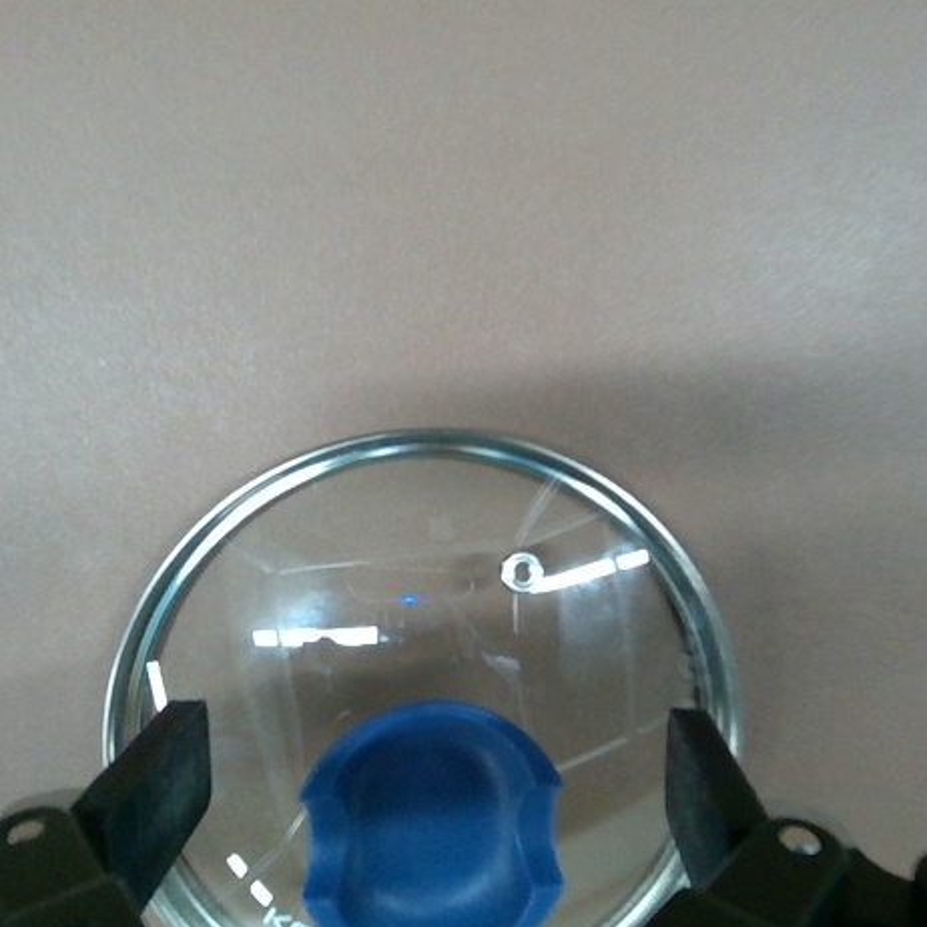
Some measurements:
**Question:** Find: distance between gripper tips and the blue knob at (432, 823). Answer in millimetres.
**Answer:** roughly 19 mm

